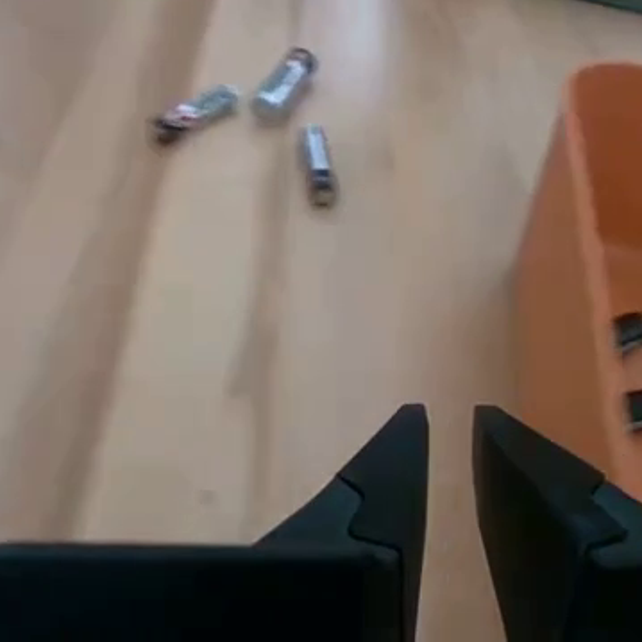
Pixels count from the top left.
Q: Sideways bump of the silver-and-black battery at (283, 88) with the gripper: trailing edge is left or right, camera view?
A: right
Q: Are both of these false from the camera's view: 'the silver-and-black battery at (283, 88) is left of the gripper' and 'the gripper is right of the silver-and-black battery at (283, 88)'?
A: no
